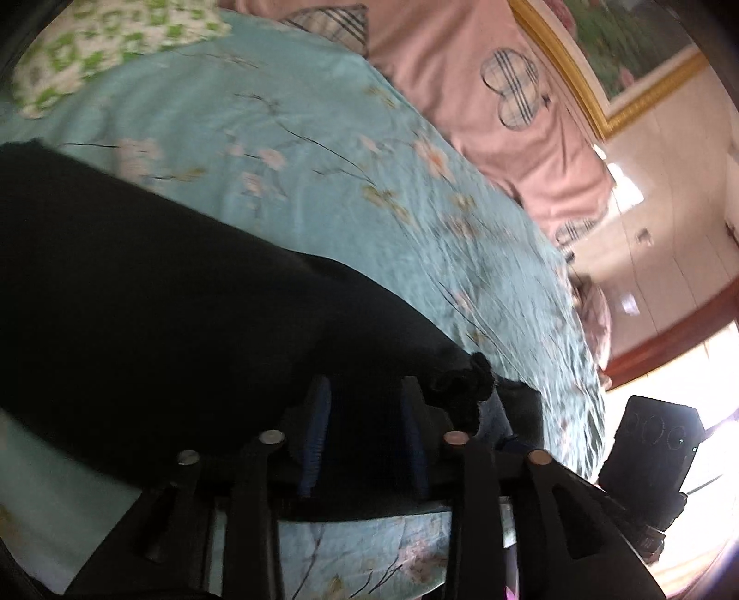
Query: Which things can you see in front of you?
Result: Dark garment, floral bedsheet, pink pillow, green-and-white pillow, gold-framed picture
Query: State how much farther from the camera the point at (291,189) is than the point at (241,220).
Result: 0.041 metres.
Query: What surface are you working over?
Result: A bed with a floral sheet
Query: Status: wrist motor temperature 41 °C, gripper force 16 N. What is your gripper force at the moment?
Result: My gripper force is 16 N.
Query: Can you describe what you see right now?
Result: I see a dark garment spread out on a bed with a floral sheet, with pillows and a gold-framed picture beyond it and black gripper parts in the foreground.
Query: Between the light blue floral bedsheet seen at (324,153) and the point at (189,350), what's the distance?
Result: 0.249 metres.
Query: Estimate the depth separation of the point at (394,174) relative to the light blue floral bedsheet seen at (324,153).
Result: 0.077 metres.
